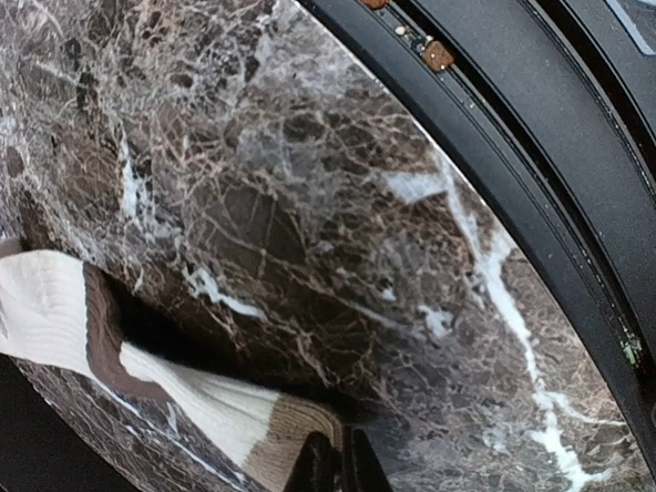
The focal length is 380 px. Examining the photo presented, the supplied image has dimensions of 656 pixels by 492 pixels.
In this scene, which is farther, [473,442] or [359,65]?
[473,442]

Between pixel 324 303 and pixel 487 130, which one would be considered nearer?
pixel 487 130

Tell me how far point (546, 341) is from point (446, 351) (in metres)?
0.033

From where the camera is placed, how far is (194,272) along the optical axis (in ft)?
0.407

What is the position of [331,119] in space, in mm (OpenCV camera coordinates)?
(1, -32, 93)

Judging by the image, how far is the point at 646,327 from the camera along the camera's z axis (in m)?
0.090

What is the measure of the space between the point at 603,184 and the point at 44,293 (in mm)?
219

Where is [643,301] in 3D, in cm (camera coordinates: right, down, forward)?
(9.6, 1.7, 8.7)

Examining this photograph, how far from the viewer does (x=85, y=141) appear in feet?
0.379

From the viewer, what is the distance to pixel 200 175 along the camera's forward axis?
0.358 feet

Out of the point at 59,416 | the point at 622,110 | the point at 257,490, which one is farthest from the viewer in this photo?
the point at 59,416

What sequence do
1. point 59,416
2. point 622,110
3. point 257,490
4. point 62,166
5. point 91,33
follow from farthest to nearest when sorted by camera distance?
point 59,416
point 257,490
point 62,166
point 91,33
point 622,110

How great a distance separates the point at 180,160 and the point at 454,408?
0.123m

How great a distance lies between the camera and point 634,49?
0.064 m

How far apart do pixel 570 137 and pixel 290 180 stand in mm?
75

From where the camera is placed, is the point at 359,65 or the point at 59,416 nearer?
the point at 359,65

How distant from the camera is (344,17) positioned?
82mm

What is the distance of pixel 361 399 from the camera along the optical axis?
0.420 feet

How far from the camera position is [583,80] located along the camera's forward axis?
0.073m

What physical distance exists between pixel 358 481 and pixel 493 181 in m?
0.076

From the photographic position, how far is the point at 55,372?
0.190 m

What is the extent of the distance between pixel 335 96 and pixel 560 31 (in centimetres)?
6.0

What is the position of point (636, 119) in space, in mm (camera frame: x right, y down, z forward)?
(79, -32, 71)
